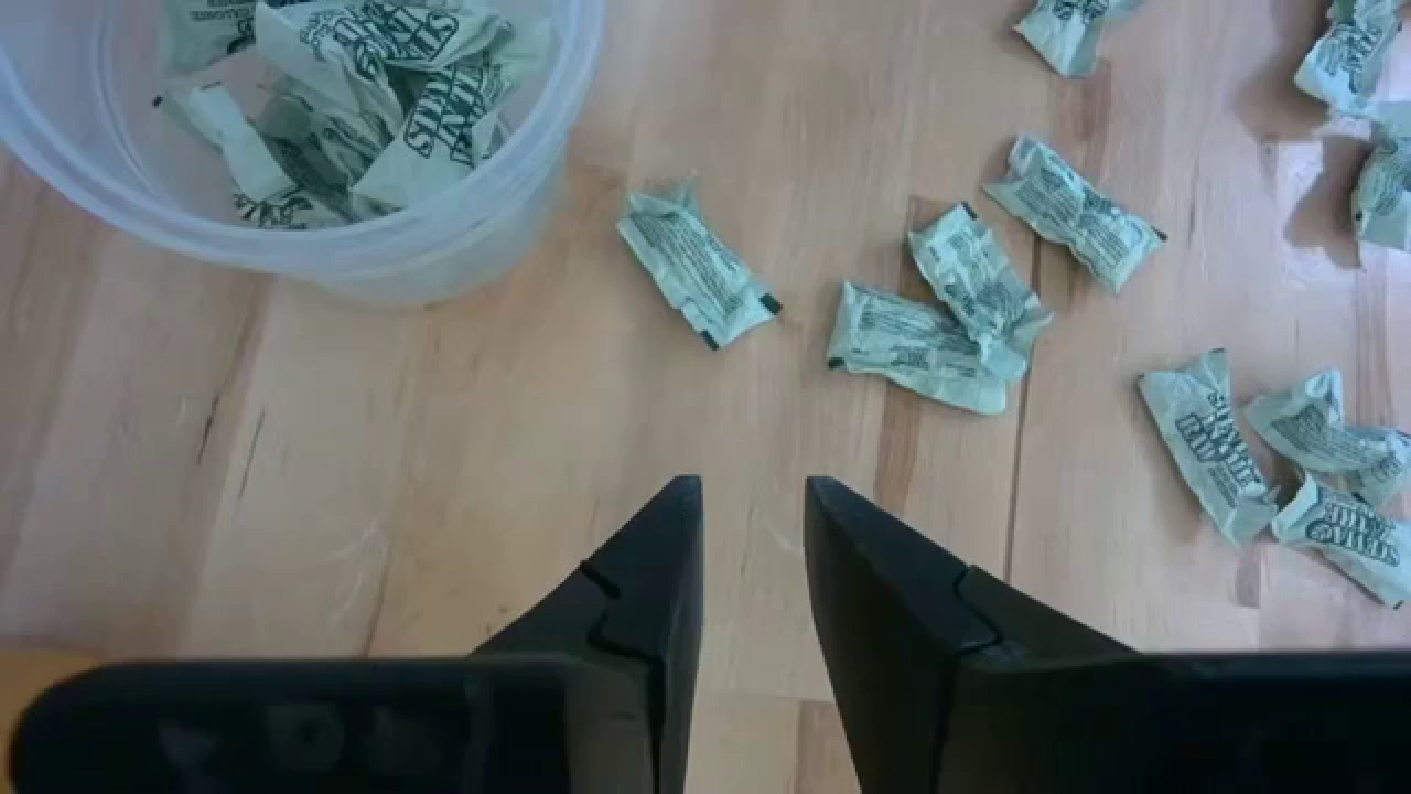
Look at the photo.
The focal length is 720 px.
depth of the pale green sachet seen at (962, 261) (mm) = 220
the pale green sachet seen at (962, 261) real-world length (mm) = 50
